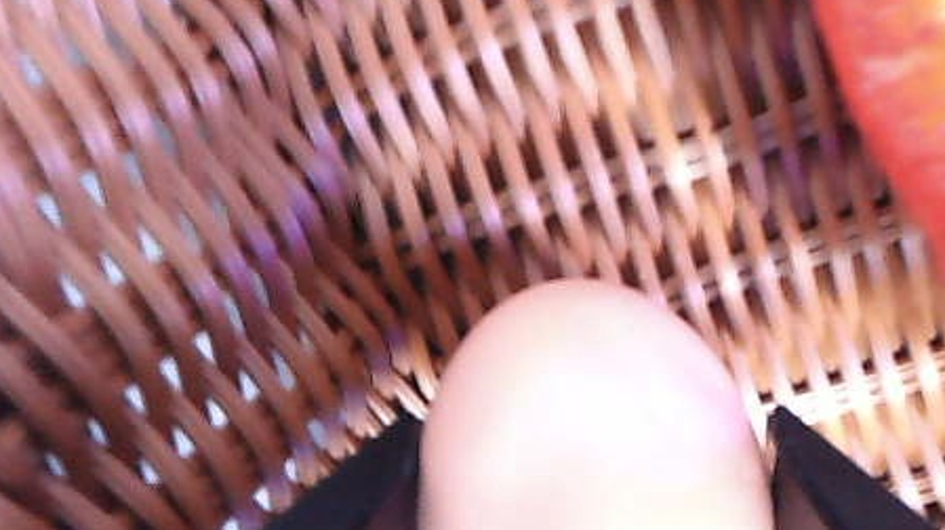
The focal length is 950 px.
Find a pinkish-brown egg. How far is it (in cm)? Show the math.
Pixel: (594, 499)
Edges: (421, 495), (767, 495)
Span in pixels = 767 - 421 = 346 px
True span ≈ 4.0 cm
Distance from the camera = focal length × true span / span in pixels = 950 × 4.0 / 346 = 11.0 cm
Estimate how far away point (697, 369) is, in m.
0.11
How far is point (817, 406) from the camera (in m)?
0.15
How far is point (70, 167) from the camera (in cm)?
10.4
